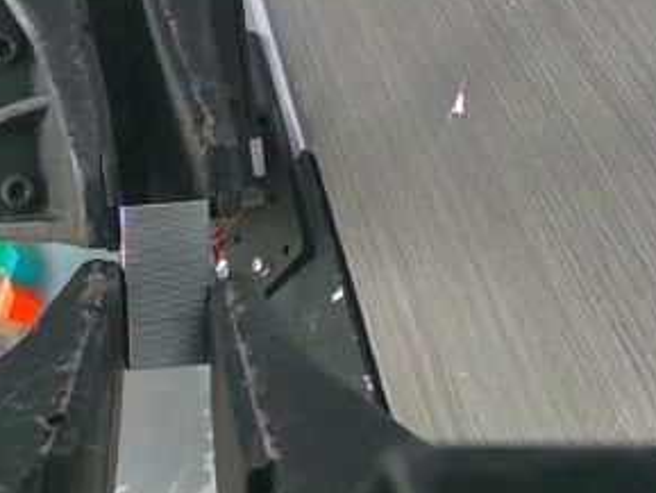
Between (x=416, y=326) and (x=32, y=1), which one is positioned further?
(x=416, y=326)

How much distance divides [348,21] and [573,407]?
11.06 inches

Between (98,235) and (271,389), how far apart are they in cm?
5.1

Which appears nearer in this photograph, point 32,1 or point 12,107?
point 32,1

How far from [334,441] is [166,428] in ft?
1.84

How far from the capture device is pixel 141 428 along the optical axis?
2.143 ft

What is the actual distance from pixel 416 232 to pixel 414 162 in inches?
1.51

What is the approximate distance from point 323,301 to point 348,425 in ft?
1.44

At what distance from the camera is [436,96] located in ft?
1.62

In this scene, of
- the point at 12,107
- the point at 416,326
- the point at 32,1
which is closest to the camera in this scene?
the point at 32,1

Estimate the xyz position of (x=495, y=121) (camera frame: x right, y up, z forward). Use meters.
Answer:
(0.074, 0.057, 0.457)

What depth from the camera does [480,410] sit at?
1.394 ft

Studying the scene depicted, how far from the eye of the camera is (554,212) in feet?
1.37

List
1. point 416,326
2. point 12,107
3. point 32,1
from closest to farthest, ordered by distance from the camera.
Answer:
point 32,1 → point 12,107 → point 416,326

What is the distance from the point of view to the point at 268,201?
583 millimetres

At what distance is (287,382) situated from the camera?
3.81 inches

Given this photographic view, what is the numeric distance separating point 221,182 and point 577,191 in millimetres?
296

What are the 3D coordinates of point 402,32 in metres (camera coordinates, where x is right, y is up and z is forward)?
(0.039, 0.115, 0.533)

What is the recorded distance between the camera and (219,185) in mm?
137

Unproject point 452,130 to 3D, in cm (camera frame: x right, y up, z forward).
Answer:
(5.8, 5.6, 47.9)

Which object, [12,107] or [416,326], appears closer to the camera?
[12,107]

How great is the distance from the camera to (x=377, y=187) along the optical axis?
1.697 ft

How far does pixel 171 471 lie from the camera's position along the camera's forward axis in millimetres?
610
